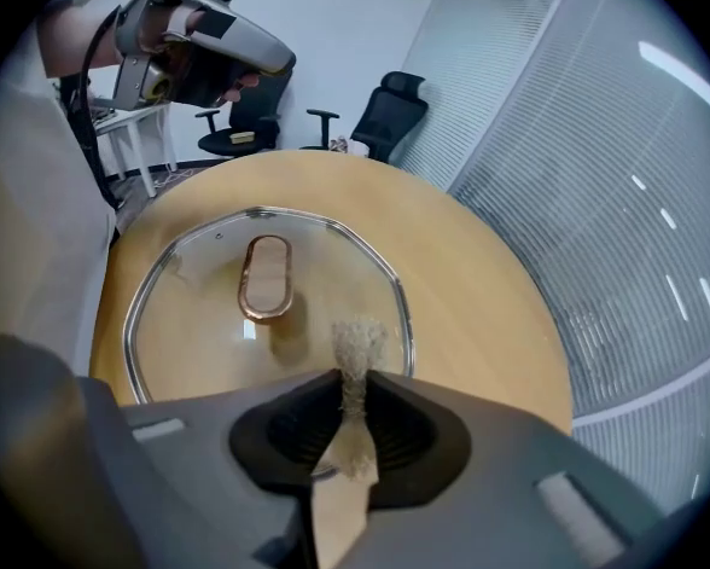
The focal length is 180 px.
In the real scene, the spot at pixel (477, 207) and the spot at pixel (348, 120) are separated by 144.2 cm, point to point.
The range from the camera to the spot at pixel (348, 120) is 131.1 cm.
In the depth comparison of the spot at pixel (370, 133) and the spot at pixel (471, 184), the closer one is the spot at pixel (471, 184).
The distance between the camera and the spot at pixel (504, 278) comes out to 38.1 cm.
Given the spot at pixel (308, 205) and the spot at pixel (477, 207), the farther one from the lens is the spot at pixel (477, 207).
